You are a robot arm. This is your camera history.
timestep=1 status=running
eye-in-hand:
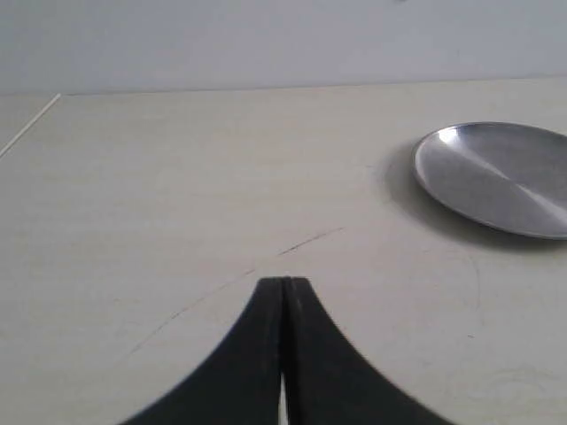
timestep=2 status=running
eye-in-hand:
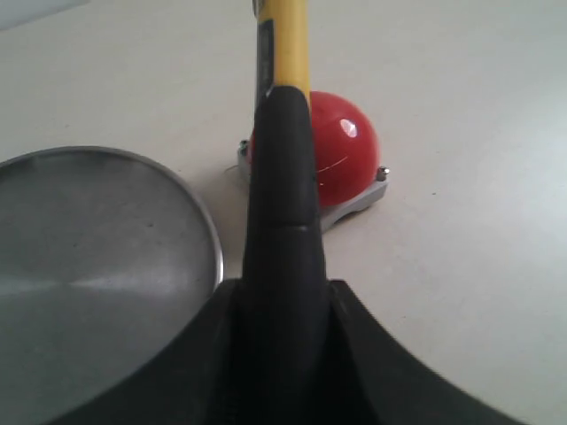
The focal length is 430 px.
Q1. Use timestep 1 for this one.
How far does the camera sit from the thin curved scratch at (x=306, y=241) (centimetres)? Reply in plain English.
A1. The depth of the thin curved scratch at (x=306, y=241) is 38.6cm.

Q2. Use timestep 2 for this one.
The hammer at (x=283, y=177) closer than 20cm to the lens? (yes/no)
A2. yes

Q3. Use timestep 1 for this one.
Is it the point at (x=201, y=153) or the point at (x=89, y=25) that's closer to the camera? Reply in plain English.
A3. Between the point at (x=201, y=153) and the point at (x=89, y=25), the one closer to the camera is the point at (x=201, y=153).

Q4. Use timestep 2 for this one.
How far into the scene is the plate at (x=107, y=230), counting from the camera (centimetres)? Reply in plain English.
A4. The picture puts the plate at (x=107, y=230) at a depth of 30.3cm.

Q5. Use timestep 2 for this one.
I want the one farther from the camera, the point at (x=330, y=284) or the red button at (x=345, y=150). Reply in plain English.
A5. Of the two, the point at (x=330, y=284) and the red button at (x=345, y=150), the farther is the red button at (x=345, y=150).

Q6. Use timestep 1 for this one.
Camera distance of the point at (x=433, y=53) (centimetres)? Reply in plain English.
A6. The range from the camera to the point at (x=433, y=53) is 64.3cm.

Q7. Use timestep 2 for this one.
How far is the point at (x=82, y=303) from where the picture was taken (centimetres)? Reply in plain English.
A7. By my estimate, the point at (x=82, y=303) is 27.6cm from the camera.

